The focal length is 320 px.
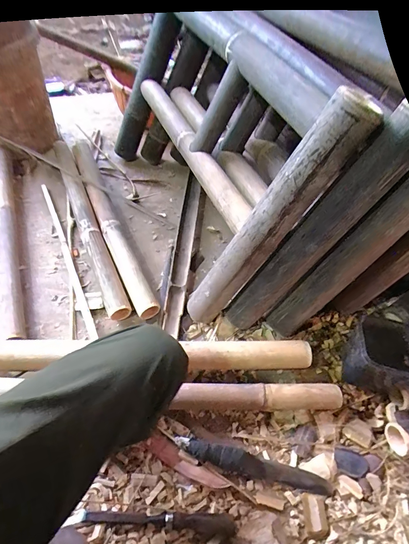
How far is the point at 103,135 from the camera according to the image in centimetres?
107.4

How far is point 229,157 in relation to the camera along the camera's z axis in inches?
28.33

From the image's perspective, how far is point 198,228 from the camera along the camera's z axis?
880 mm

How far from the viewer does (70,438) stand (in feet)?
1.230

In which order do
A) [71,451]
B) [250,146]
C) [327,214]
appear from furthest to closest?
[250,146] > [327,214] > [71,451]

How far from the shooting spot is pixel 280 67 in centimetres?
53.5

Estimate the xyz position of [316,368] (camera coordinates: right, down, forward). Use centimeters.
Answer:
(23.9, 20.7, 69.5)

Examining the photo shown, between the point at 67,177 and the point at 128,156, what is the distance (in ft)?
0.775

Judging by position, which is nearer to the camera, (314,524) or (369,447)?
(314,524)

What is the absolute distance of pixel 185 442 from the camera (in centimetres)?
57.3

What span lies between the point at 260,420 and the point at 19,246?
697mm

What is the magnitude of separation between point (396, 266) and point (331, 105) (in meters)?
0.364

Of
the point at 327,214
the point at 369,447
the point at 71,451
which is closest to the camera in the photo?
the point at 71,451

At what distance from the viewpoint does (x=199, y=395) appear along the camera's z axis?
595mm

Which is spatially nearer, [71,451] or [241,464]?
[71,451]

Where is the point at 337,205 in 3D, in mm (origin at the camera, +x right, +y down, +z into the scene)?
(208, -105, 509)

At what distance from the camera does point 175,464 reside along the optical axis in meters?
0.567

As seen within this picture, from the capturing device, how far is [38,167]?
0.962 metres

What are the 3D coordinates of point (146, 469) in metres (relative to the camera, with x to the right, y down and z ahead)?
(-0.100, 0.341, 0.560)

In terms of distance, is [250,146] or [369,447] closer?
[369,447]

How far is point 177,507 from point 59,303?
47.1 cm

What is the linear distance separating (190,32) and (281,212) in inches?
22.68

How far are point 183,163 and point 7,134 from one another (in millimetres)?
496
